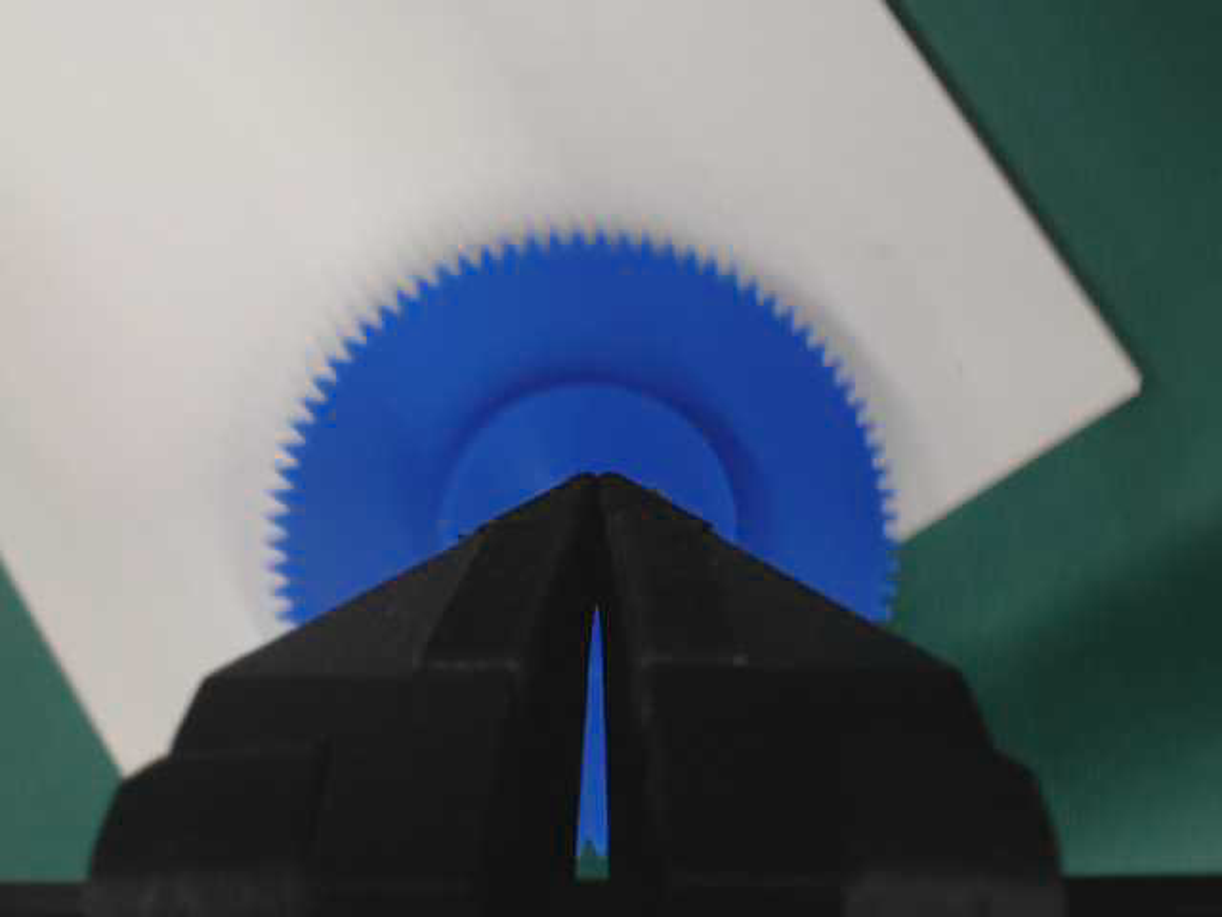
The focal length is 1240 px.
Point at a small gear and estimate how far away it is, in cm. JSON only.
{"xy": [571, 383], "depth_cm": 25.9}
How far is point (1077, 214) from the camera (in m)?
0.281
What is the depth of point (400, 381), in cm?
25.7
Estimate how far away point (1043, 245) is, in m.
0.273
